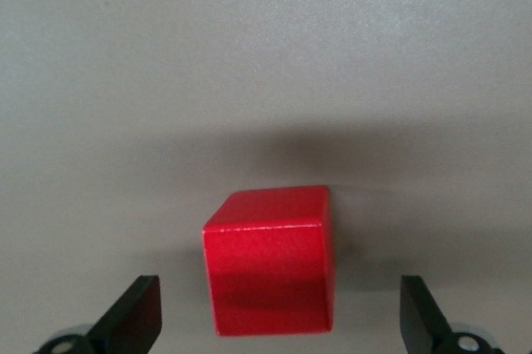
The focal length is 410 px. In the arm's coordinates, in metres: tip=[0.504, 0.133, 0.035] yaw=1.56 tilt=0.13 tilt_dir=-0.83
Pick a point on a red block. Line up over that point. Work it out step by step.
Red block: at (267, 237)
Going straight down, the gripper lands at: (281, 285)
Offset right in the picture ~ -0.001 m
Offset up in the picture ~ 0.027 m
Picture right, in the arm's axes = (cos(yaw), sin(yaw)) = (cos(1.56), sin(1.56)) = (0.011, 1.000)
Picture up, in the arm's axes = (-sin(yaw), cos(yaw)) = (-1.000, 0.011)
Move = offset right * picture right + offset up * picture up = -0.001 * (0.011, 1.000) + 0.027 * (-1.000, 0.011) = (-0.027, -0.001) m
Goal = tip + move = (0.504, 0.133) + (-0.027, -0.001) = (0.477, 0.132) m
Distance to move = sqrt((-0.027)**2 + (-0.001)**2) = 0.027 m
Lined up before the move (within 0.02 m)? 0.027 >= 0.02, so no
